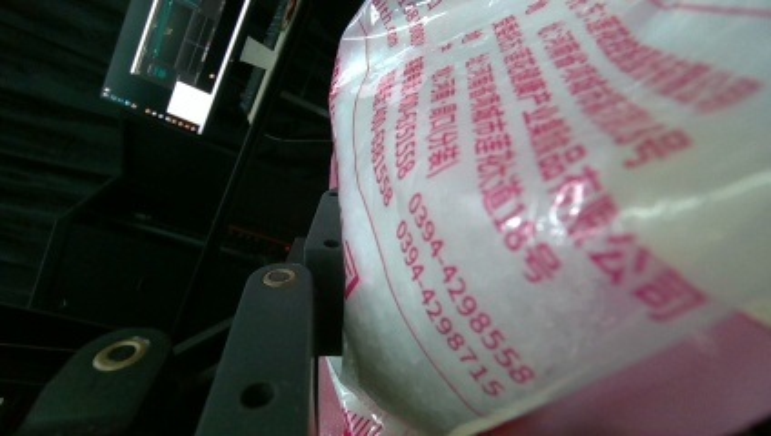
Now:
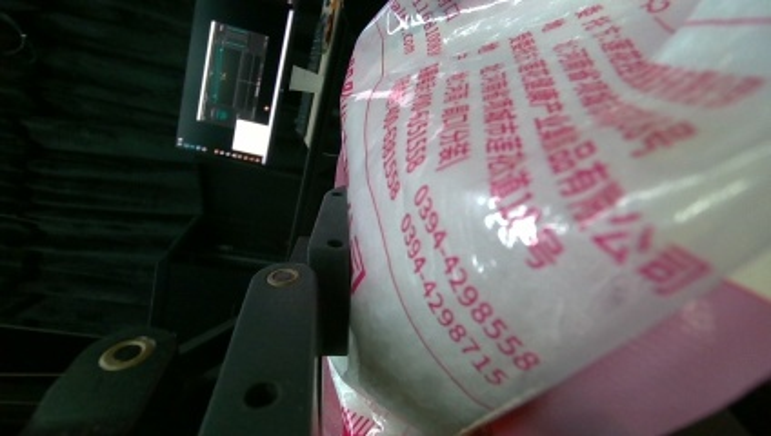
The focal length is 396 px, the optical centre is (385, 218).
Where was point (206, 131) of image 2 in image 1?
[139, 87]
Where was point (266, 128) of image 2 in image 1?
[208, 96]
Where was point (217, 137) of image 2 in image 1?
[151, 95]
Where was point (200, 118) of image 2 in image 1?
[135, 72]
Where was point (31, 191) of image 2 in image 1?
out of view
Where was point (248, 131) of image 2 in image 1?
[187, 96]
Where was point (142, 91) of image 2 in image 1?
[68, 28]
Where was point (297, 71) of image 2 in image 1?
[251, 44]
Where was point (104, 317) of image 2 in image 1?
out of view
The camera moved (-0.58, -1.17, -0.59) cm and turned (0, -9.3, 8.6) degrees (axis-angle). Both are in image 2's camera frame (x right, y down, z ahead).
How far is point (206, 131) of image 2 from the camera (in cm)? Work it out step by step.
In image 1: (139, 87)
Lens distortion: small
Corrected for the turn = (139, 87) rotated by (0, 9.3, -8.6) degrees = (206, 128)
Parallax in y = 128 - 131 = -3 px, too small to triangulate
Estimated depth ~ 158.4 cm
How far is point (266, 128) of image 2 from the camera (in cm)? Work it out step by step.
In image 1: (208, 96)
Lens distortion: small
Corrected for the turn = (208, 96) rotated by (0, 9.3, -8.6) degrees = (265, 125)
Parallax in y = 125 - 128 = -3 px, too small to triangulate
Estimated depth ~ 160.4 cm
